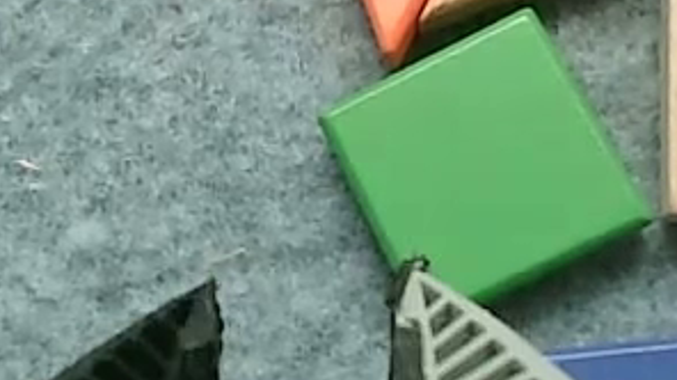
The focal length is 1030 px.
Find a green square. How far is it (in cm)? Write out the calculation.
Position in the image: (483, 168)
Edges: (371, 224), (594, 112)
Size in the image = √((594 - 371)² + (224 - 112)²) = 250 px
Actual size ≈ 3.5 cm
Depth = focal length · actual size / size in the image = 1030 · 3.5 / 250 = 14.4 cm
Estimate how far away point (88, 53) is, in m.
0.174
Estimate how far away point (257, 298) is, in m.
0.158
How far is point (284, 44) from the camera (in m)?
0.166
